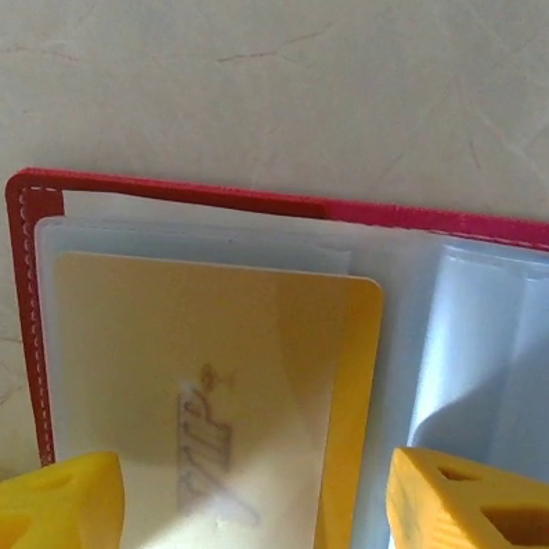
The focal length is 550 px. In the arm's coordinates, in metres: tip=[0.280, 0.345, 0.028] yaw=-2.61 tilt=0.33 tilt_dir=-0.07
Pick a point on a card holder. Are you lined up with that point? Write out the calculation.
Card holder: at (31, 302)
Where the gripper would land: (262, 460)
Error right in the picture ≈ -0.052 m
Error up in the picture ≈ 0.024 m
Picture right, in the arm's axes = (cos(yaw), sin(yaw)) = (cos(-2.61), sin(-2.61)) = (-0.862, -0.507)
Picture up, in the arm's axes = (-sin(yaw), cos(yaw)) = (0.507, -0.862)
Move = error right × picture right + error up × picture up = -0.052 × (-0.862, -0.507) + 0.024 × (0.507, -0.862) = (0.057, 0.006) m
New position = tip + move = (0.280, 0.345) + (0.057, 0.006) = (0.337, 0.351) m
Distance to move = √(0.057² + 0.006²) = 0.057 m
Lined up (within 0.02 m)? 0.057 ≥ 0.02, so no
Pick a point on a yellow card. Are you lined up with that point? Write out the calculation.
Yellow card: at (210, 398)
Where the gripper would land: (262, 460)
Error right in the picture ≈ -0.010 m
Error up in the picture ≈ 0.011 m
Picture right, in the arm's axes = (cos(yaw), sin(yaw)) = (cos(-2.61), sin(-2.61)) = (-0.862, -0.507)
Picture up, in the arm's axes = (-sin(yaw), cos(yaw)) = (0.507, -0.862)
Move = error right × picture right + error up × picture up = -0.010 × (-0.862, -0.507) + 0.011 × (0.507, -0.862) = (0.014, -0.004) m
New position = tip + move = (0.280, 0.345) + (0.014, -0.004) = (0.294, 0.341) m
Distance to move = √(0.014² + (-0.004)²) = 0.015 m
Lined up (within 0.02 m)? 0.015 < 0.02, so yes
